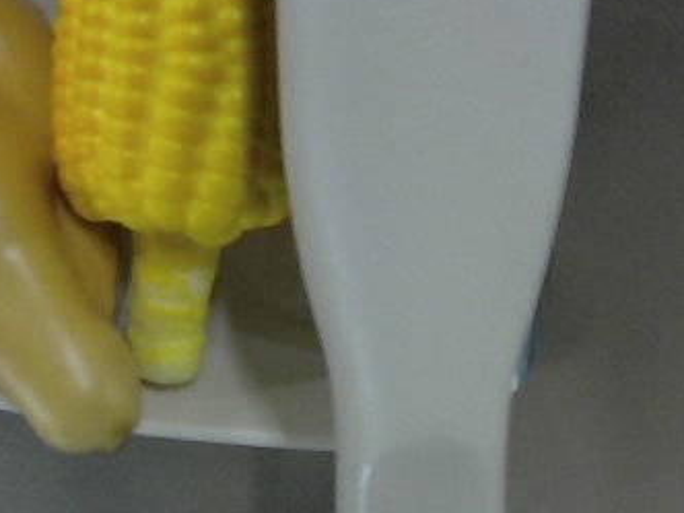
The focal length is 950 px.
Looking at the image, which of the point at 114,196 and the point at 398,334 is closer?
the point at 398,334

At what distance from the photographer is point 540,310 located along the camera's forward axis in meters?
0.194

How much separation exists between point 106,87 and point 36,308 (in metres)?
0.038

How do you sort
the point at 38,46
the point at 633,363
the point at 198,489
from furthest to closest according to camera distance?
the point at 198,489 > the point at 633,363 > the point at 38,46

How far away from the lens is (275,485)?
21.6 centimetres

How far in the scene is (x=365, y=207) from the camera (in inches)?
4.18

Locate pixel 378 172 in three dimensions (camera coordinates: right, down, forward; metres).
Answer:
(0.004, -0.009, 0.105)

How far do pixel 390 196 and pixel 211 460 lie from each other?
12.9cm

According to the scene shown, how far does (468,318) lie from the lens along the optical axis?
0.109 m

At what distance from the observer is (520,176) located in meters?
0.107

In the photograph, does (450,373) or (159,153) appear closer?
(450,373)

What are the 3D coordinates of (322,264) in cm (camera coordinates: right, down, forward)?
(-0.2, 0.1, 10.8)

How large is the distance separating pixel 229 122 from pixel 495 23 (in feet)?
0.183

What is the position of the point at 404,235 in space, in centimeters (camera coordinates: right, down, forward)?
(0.7, -0.2, 10.7)

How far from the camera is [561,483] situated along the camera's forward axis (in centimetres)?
20.1

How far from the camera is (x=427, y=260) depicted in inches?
4.25

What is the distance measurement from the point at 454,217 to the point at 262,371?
0.075m

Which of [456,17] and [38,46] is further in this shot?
[38,46]

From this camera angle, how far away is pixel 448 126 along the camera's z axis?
0.105 metres

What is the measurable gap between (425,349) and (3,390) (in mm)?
85

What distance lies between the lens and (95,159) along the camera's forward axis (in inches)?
6.00

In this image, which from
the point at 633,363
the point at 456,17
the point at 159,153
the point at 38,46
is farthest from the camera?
the point at 633,363

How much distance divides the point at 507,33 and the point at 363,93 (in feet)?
0.057
